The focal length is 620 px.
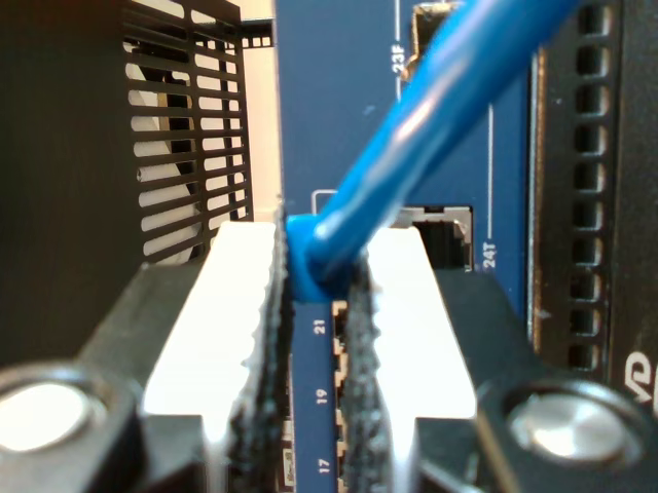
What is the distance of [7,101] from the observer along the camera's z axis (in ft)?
0.852

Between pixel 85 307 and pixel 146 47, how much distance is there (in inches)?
6.14

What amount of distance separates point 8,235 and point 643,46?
0.251 meters

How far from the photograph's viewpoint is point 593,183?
93mm

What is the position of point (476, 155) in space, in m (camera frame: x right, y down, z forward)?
(0.024, -0.015, 0.105)

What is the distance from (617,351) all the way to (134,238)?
30.0 cm

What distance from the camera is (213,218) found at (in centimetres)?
46.1

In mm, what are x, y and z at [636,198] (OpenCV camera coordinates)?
(43, -7, 91)

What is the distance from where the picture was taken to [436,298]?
0.085m

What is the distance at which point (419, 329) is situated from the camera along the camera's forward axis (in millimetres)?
78

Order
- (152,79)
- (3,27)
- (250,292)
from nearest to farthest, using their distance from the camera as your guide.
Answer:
(250,292)
(3,27)
(152,79)

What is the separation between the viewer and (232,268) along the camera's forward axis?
92 mm

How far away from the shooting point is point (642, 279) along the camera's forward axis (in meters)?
0.093

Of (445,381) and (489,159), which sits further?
(489,159)

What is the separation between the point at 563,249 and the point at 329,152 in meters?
0.042

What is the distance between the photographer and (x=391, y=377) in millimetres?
69

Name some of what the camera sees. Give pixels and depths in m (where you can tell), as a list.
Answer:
- cable (411, 154)
- blue panel (339, 103): 0.108 m

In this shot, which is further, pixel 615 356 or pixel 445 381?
pixel 615 356
